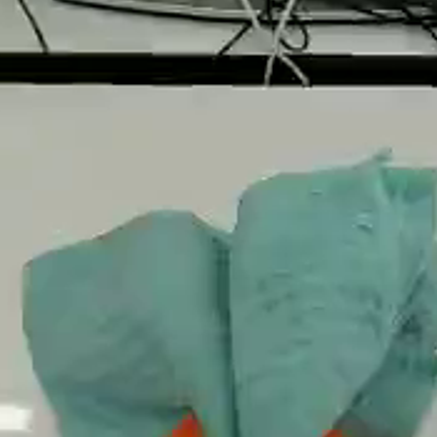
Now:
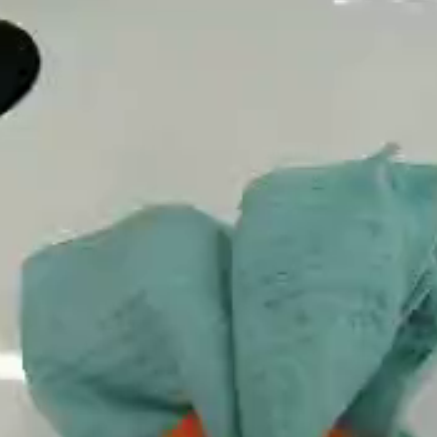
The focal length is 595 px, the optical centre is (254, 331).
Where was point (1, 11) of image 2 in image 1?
out of view
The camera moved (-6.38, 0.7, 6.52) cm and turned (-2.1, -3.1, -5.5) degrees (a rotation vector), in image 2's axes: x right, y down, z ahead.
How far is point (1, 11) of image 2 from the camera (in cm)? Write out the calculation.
In image 1: out of view, so can't triangulate
Estimated depth: about 32.1 cm
